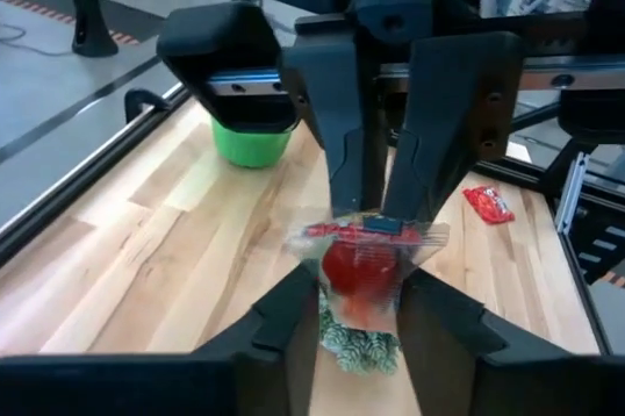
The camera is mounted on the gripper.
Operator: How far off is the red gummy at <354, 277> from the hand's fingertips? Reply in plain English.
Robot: 1.2 cm, roughly.
